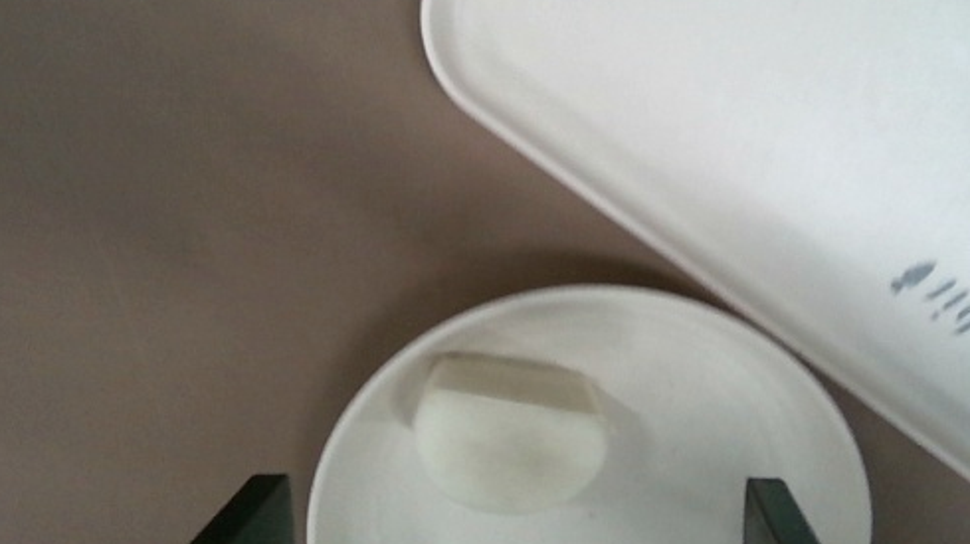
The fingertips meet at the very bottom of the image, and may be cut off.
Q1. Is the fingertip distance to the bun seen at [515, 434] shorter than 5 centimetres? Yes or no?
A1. no

